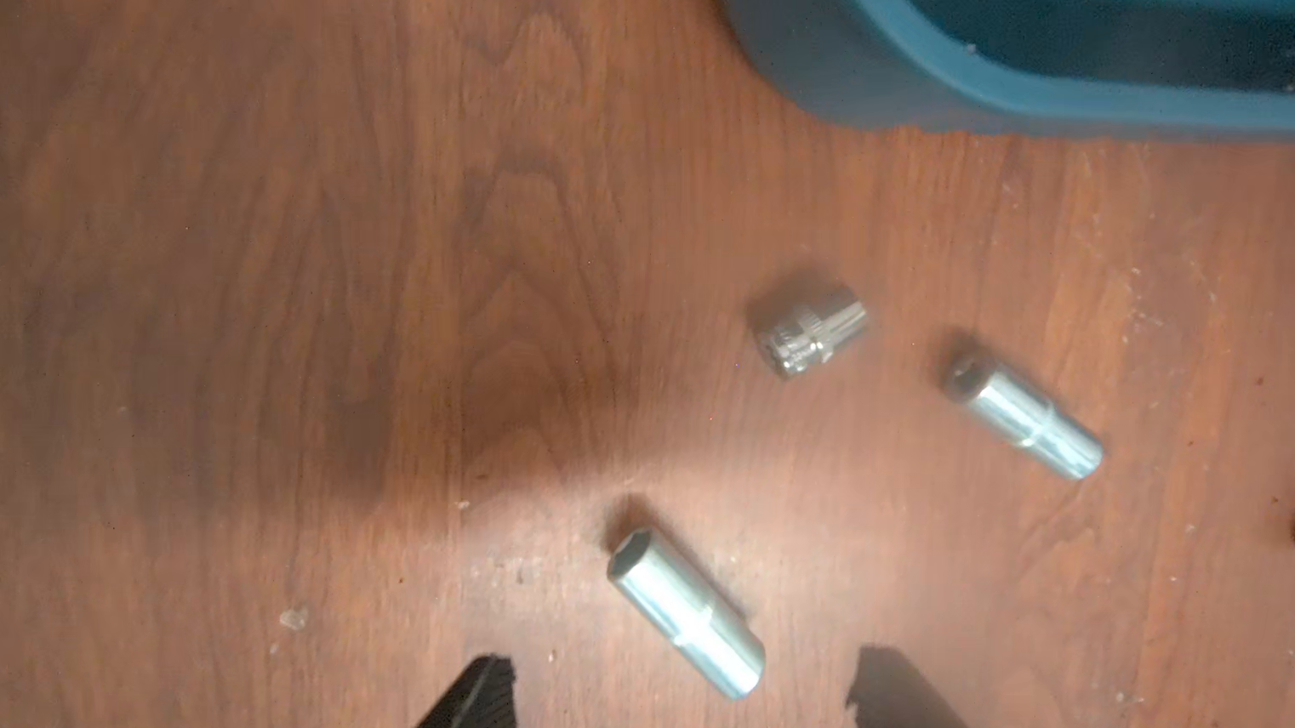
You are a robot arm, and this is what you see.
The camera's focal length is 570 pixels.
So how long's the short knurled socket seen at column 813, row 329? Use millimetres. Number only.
27
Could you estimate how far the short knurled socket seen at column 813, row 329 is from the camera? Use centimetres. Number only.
14
